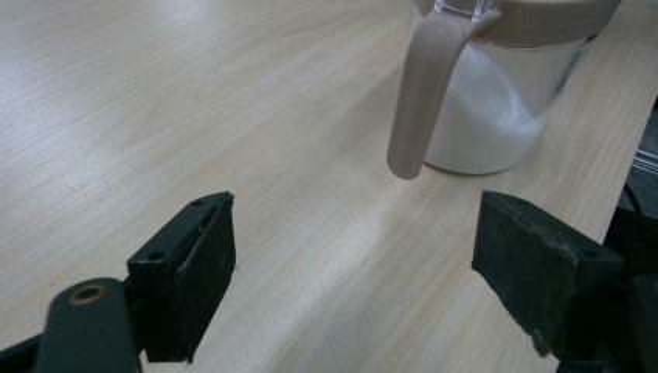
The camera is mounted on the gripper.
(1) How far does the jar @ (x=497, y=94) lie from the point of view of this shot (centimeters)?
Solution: About 15.0 centimeters.
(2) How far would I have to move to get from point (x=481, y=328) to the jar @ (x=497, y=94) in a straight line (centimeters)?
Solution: Roughly 10.1 centimeters in a straight line.
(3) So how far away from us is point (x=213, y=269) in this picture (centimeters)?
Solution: Approximately 8.1 centimeters.
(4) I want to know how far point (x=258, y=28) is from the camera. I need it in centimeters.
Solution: Maybe 30.3 centimeters.
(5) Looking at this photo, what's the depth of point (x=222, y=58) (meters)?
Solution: Somewhere near 0.273 meters.
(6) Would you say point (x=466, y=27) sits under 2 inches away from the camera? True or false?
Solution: False
